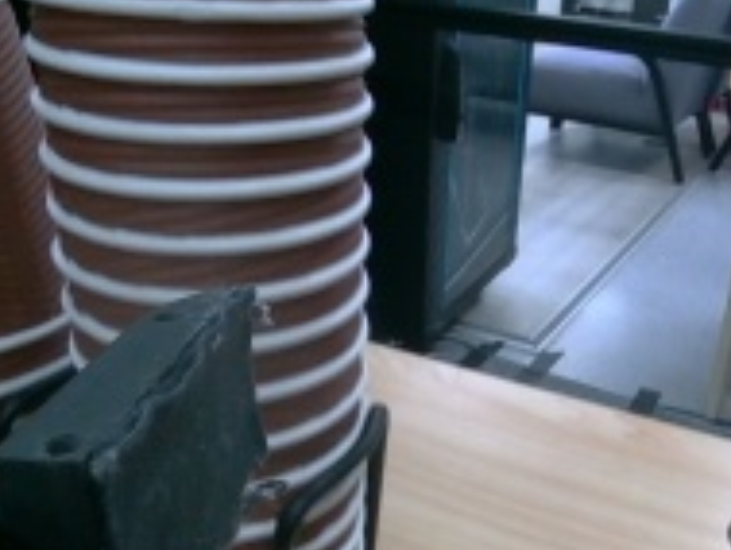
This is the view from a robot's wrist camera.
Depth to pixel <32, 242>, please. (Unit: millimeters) 289
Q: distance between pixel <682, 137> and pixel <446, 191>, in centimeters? 225.6
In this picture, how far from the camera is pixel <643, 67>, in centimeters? 324.3
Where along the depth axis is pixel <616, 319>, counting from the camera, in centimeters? 211.7
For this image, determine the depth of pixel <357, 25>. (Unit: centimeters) 22.1
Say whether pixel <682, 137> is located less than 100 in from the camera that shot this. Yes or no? no
